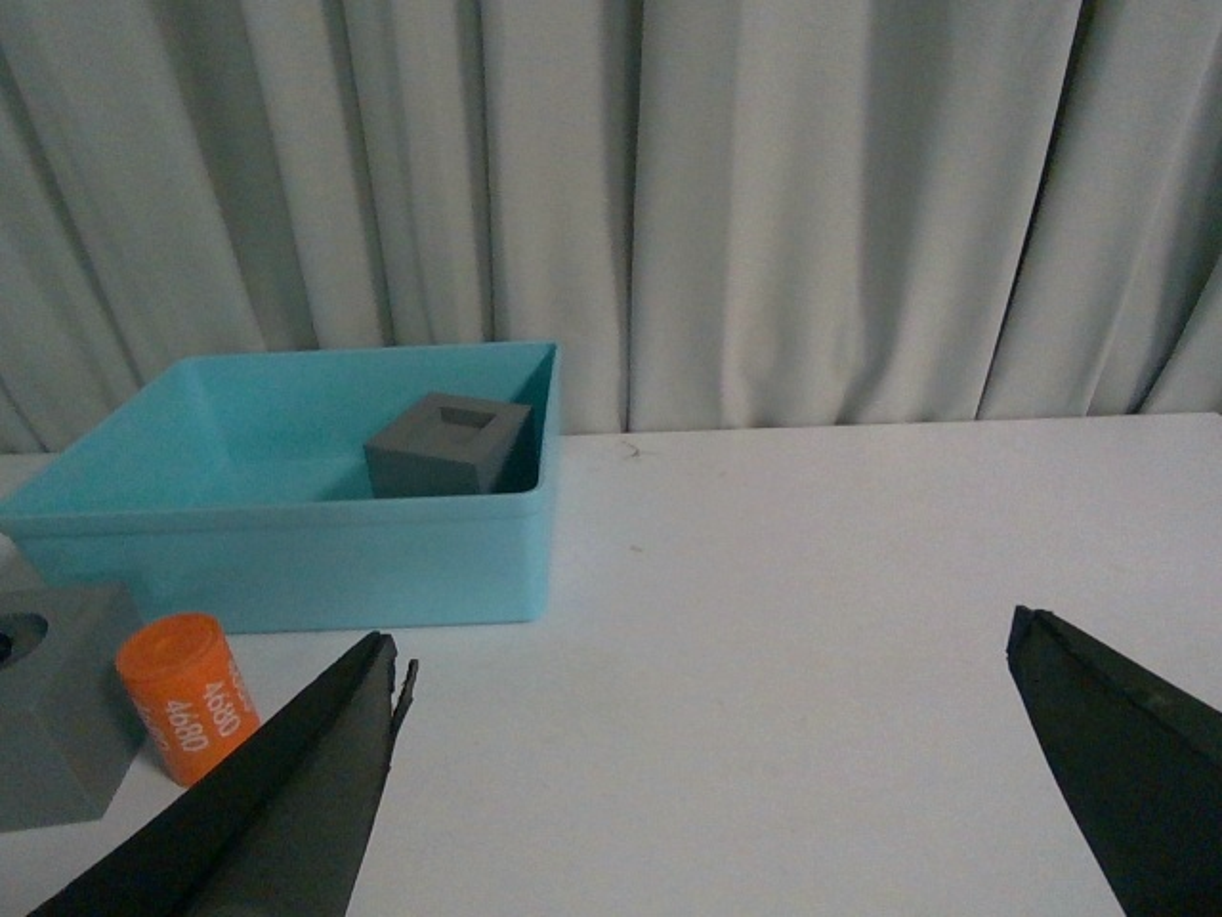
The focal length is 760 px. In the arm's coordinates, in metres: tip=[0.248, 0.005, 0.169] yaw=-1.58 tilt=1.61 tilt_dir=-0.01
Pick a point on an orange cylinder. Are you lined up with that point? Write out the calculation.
Orange cylinder: at (176, 667)
Going straight down, the gripper lands: below the picture
Error right in the picture: about -0.217 m
Error up in the picture: about 0.189 m
Picture right, in the arm's axes = (cos(yaw), sin(yaw)) = (cos(-1.58), sin(-1.58)) = (-0.009, -1.000)
Picture up, in the arm's axes = (-sin(yaw), cos(yaw)) = (1.000, -0.009)
Move = error right * picture right + error up * picture up = -0.217 * (-0.009, -1.000) + 0.189 * (1.000, -0.009) = (0.191, 0.215) m
Goal = tip + move = (0.248, 0.005) + (0.191, 0.215) = (0.439, 0.220) m
Length of the move = sqrt(0.191^2 + 0.215^2) = 0.288 m
Lined up (within 0.02 m)? 0.288 >= 0.02, so no
